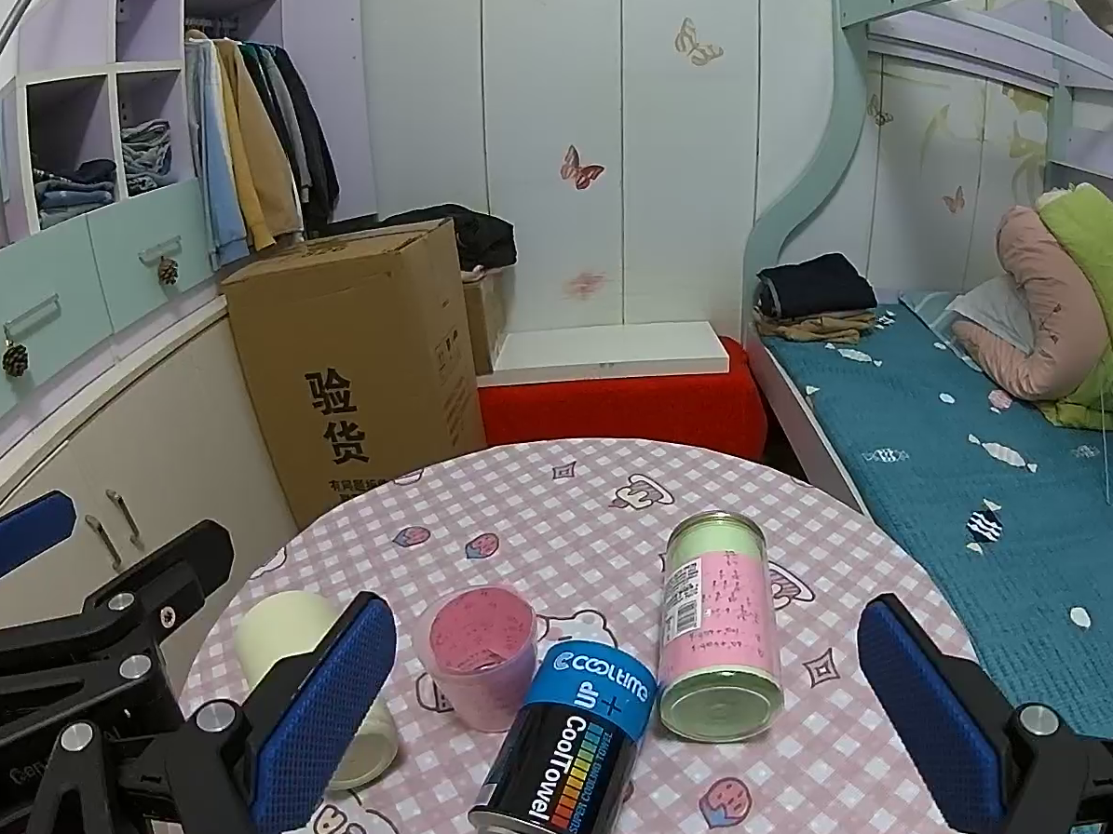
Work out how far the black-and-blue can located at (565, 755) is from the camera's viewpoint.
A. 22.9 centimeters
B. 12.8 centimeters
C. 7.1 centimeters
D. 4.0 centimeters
A. 22.9 centimeters
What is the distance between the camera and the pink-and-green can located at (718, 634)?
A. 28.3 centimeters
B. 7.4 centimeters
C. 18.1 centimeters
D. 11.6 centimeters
A. 28.3 centimeters
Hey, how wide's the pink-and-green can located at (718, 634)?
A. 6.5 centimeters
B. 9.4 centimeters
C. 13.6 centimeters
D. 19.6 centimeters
A. 6.5 centimeters
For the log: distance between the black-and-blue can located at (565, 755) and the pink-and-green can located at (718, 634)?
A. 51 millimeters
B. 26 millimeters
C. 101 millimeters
C. 101 millimeters
